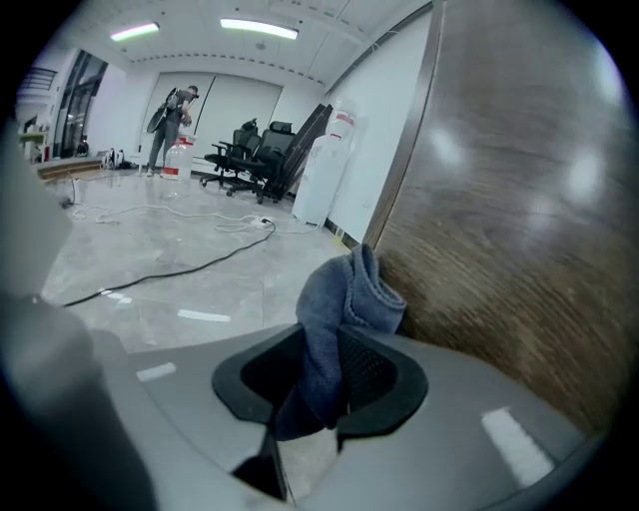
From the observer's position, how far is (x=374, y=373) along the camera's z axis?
65 mm

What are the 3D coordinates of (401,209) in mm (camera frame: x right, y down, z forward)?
(57, -32, 101)

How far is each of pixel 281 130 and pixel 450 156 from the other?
2.32 m

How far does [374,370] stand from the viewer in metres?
0.07

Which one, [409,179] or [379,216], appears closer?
[409,179]

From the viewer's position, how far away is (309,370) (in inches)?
3.61

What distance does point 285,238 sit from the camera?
2.983 ft

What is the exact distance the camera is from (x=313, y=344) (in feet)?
0.31

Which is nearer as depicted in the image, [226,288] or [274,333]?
[274,333]

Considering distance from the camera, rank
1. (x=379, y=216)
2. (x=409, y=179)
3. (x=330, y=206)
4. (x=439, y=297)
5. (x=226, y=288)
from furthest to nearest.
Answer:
(x=330, y=206) → (x=226, y=288) → (x=379, y=216) → (x=409, y=179) → (x=439, y=297)

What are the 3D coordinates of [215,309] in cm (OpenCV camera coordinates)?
(-28.0, 14.8, 31.9)

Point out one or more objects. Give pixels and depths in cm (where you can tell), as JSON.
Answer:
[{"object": "blue-grey cloth", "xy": [344, 294], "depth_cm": 10.4}, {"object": "dark wooden locker door", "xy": [519, 221]}]

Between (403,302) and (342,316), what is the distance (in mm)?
44

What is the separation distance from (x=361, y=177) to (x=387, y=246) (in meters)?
1.15

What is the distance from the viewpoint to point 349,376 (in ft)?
0.27

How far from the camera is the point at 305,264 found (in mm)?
691

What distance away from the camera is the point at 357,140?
1.18 m

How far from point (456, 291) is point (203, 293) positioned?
0.50 metres
